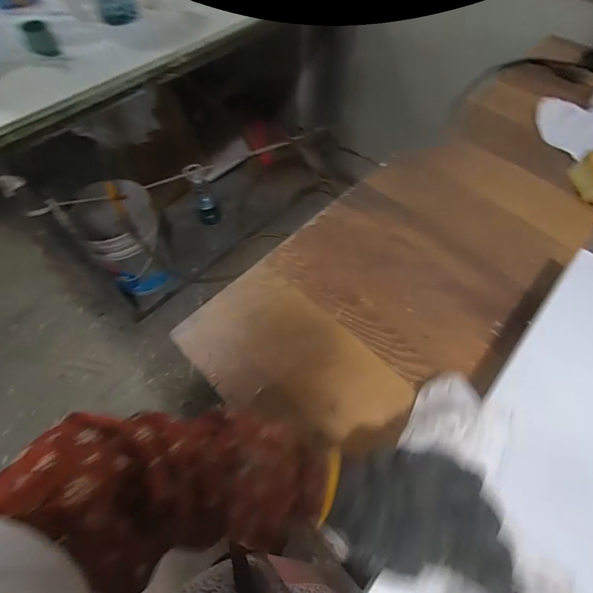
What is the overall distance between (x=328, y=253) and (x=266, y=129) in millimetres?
1216

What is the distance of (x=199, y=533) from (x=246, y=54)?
1.941 metres

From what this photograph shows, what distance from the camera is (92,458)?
210 mm

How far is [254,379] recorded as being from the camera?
42.0cm

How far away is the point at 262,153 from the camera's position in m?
1.531

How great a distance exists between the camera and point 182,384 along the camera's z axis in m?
1.202

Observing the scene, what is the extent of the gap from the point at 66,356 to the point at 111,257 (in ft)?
1.254

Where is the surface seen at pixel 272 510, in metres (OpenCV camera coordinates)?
(-0.017, 0.154, 0.244)

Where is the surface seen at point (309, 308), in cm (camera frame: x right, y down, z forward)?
(1.8, 1.6, 46.0)

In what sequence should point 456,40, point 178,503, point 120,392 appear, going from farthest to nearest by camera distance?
point 120,392
point 456,40
point 178,503

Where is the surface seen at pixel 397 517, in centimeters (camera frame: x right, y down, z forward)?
(7.6, 16.5, 25.3)

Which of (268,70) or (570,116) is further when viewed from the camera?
(268,70)

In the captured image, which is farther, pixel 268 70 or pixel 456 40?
pixel 268 70

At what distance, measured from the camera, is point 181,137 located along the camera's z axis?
1.326 metres

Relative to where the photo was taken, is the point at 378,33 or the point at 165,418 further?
the point at 378,33

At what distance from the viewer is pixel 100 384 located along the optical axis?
48.22 inches

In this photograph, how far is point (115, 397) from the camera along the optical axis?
123.8cm

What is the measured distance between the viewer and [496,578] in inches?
9.83

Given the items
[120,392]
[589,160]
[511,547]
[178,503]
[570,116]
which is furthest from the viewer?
[120,392]

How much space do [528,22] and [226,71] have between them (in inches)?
48.84

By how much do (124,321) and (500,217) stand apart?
1.205 metres

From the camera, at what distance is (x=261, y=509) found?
9.53 inches

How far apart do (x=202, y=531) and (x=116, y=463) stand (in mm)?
95
